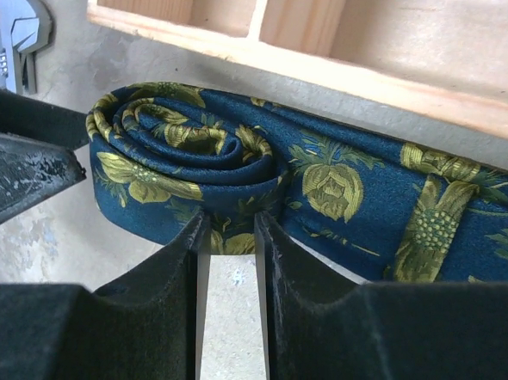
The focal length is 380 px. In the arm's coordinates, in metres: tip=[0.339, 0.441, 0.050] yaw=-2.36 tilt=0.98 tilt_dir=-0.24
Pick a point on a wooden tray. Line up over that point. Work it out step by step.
Wooden tray: pixel (458, 44)
Going straight down, the gripper lands at: (232, 218)
Gap right in the picture ≈ 0.073 m
Gap up in the picture ≈ 0.062 m
Picture right, in the arm's axes = (cos(yaw), sin(yaw)) = (cos(-2.36), sin(-2.36)) = (-0.710, -0.704)
Picture up, in the arm's axes = (-sin(yaw), cos(yaw)) = (0.704, -0.710)
Move = gap right · picture right + gap up · picture up = 0.073 · (-0.710, -0.704) + 0.062 · (0.704, -0.710) = (-0.008, -0.095) m
New position = tip + move = (0.339, 0.441) + (-0.008, -0.095) = (0.331, 0.346) m
Distance to move = √((-0.008)² + (-0.095)²) = 0.095 m
Lined up already (within 0.02 m)? 0.095 ≥ 0.02, so no
